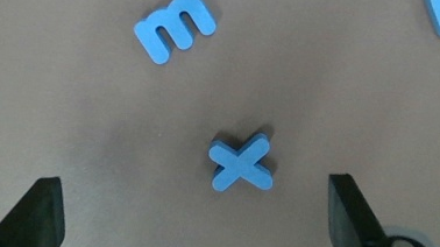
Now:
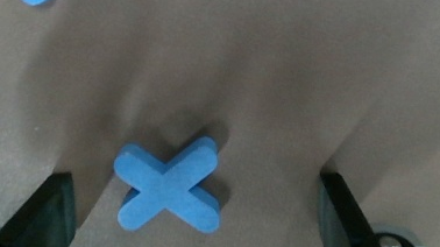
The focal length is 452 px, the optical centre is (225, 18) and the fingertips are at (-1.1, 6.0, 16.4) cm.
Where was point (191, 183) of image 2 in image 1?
[254, 161]
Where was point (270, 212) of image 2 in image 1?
[302, 175]
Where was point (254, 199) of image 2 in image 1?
[292, 168]
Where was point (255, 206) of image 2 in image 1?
[293, 172]
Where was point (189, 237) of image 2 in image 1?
[255, 193]
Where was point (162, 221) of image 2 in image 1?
[238, 185]
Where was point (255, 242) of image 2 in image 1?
[294, 195]
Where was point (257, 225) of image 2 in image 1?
[295, 183]
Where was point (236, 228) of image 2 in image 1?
[282, 186]
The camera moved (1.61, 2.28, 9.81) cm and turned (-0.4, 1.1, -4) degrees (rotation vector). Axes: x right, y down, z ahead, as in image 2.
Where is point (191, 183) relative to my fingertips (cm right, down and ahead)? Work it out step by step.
Same point in image 1: (254, 161)
Lens distortion: small
With the camera's turn undone = (254, 161) rotated by (0.4, -1.1, 4) degrees = (235, 159)
Shift in x = 235 - 191 = 44 px
Pixels from centre = 235 - 225 = 10 px
Depth = (focal length * move right - pixels from centre * move ahead) / shift = (452 * 1.61 - 10 * 9.81) / 44 = (727.72 - 98.1) / 44 = 629.62 / 44 = 14.3 cm
Right of the camera = (x - centre x) * depth / focal length = (191 - 225) * 14.3 / 452 = -1.1 cm
Down from the camera = (y - centre y) * depth / focal length = (183 - 18) * 14.3 / 452 = 5.2 cm
From the fingertips = (right, down, depth) - fingertips = (-1.1, 5.2, 14.3) - (-1.1, 6.0, 16.4) = (0.0, -0.8, -2.1) cm
Would the fingertips close on that exact spot? yes
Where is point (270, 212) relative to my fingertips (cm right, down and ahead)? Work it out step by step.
Same point in image 1: (302, 175)
Lens distortion: small
With the camera's turn undone = (302, 175) rotated by (0.4, -1.1, 4) degrees = (282, 176)
Shift in y = 176 - 212 = -36 px
Pixels from centre = 176 - 18 = 158 px
Depth = (focal length * move down - pixels from centre * move ahead) / shift = (452 * 2.28 - 158 * 9.81) / (-36) = (1030.56 - 1549.98) / (-36) = -519.42 / (-36) = 14.4 cm
Right of the camera = (x - centre x) * depth / focal length = (270 - 225) * 14.4 / 452 = 1.4 cm
Down from the camera = (y - centre y) * depth / focal length = (212 - 18) * 14.4 / 452 = 6.2 cm
From the fingertips = (right, down, depth) - fingertips = (1.4, 6.2, 14.4) - (-1.1, 6.0, 16.4) = (2.5, 0.2, -2.0) cm
Would the fingertips close on that exact spot? maybe
